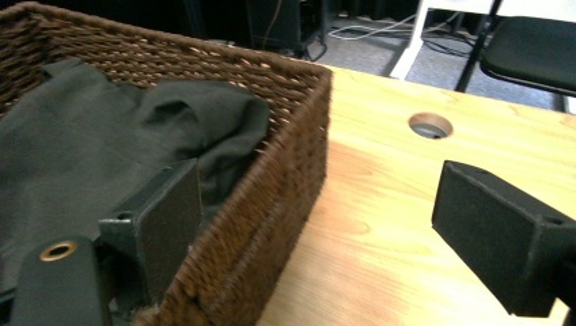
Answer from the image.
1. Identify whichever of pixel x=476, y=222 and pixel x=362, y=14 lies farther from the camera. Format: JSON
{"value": "pixel x=362, y=14"}
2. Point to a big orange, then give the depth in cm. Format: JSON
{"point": null, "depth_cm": null}
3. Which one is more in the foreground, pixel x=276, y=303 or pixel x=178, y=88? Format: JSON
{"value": "pixel x=276, y=303"}
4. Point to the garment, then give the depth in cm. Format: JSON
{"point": [87, 151], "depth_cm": 26.1}
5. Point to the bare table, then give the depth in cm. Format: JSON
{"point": [381, 204], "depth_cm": 26.8}
